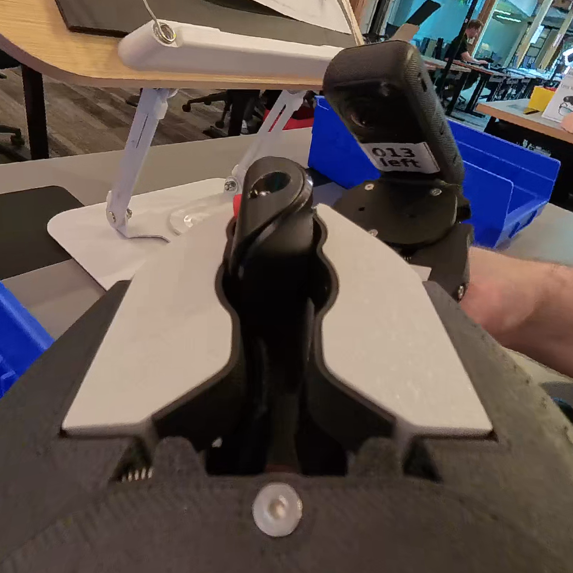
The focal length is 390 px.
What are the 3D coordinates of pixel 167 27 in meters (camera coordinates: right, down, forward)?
(-0.061, -0.133, 0.182)

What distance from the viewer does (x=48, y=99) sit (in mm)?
2598

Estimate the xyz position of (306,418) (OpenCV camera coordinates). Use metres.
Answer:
(0.005, 0.034, 0.110)

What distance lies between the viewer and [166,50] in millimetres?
185

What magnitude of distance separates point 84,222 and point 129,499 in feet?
1.101

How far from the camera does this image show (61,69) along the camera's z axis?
165 mm

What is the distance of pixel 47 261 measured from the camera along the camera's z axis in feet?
0.969

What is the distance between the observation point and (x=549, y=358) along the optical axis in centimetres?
28.5

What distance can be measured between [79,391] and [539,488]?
0.072m

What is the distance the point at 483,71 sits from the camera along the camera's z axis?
4722 millimetres

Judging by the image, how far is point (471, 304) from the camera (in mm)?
244

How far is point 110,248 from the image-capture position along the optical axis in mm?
316

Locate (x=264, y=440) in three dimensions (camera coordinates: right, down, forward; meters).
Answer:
(-0.006, 0.038, 0.106)

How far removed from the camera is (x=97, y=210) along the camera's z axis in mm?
354
